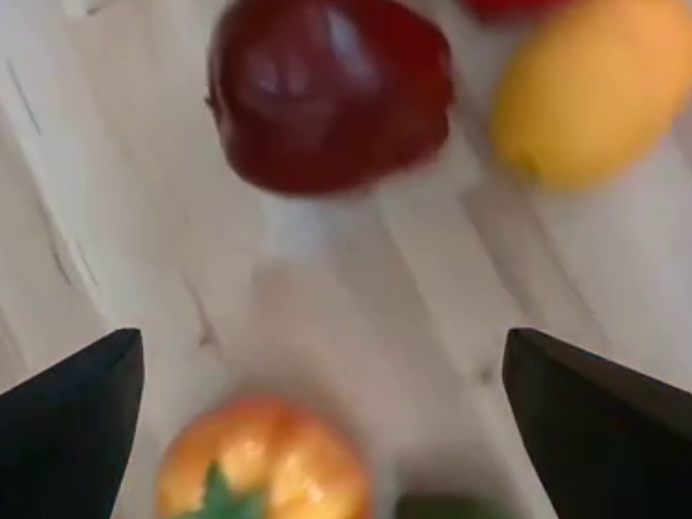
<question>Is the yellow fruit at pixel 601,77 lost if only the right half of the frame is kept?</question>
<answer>No.</answer>
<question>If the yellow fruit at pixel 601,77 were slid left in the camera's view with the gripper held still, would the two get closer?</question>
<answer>Yes.</answer>
